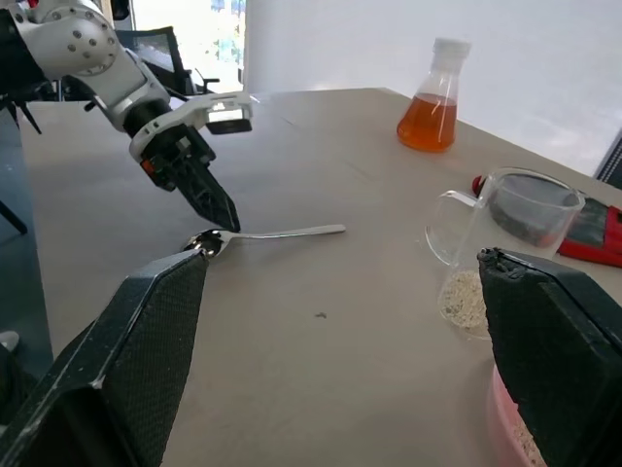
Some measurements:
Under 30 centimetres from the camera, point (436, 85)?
No.

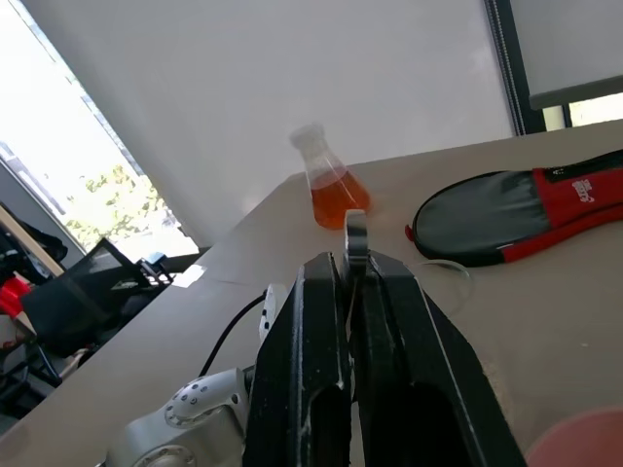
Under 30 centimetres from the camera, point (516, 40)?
No.

